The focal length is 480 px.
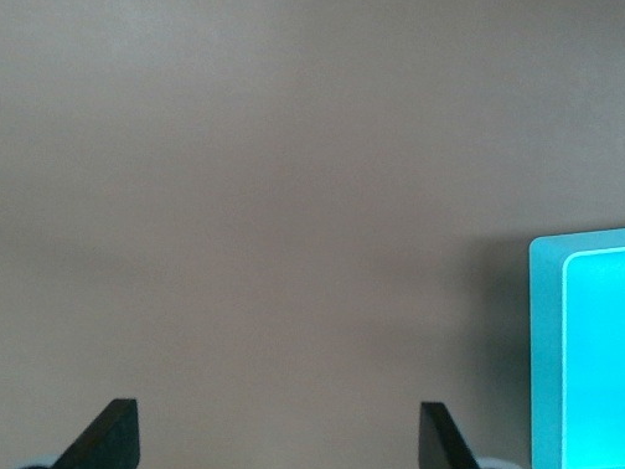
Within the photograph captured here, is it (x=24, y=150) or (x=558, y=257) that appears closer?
(x=558, y=257)

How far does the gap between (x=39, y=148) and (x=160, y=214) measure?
148 millimetres

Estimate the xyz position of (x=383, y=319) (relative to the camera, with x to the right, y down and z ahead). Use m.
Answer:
(0.082, 0.097, 0.549)

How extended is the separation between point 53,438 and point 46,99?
412 mm

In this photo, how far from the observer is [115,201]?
0.529 metres

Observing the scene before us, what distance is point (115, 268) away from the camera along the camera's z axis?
21.52 inches

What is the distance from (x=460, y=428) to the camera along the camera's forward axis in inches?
22.73

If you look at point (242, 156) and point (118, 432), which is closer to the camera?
point (118, 432)

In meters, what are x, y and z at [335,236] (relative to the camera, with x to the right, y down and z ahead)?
(0.025, 0.002, 0.530)

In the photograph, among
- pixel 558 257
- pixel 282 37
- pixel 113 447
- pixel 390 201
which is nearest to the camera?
pixel 113 447

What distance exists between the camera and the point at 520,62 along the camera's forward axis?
484mm

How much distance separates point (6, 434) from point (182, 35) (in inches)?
21.00

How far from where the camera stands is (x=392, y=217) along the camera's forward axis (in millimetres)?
523

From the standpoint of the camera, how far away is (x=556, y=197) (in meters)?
0.513

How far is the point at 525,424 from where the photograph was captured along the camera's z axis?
57.4cm

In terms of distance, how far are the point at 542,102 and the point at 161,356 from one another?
50.8 cm

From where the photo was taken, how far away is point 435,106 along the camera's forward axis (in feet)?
1.627

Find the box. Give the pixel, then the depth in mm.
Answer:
(623,360), 550 mm
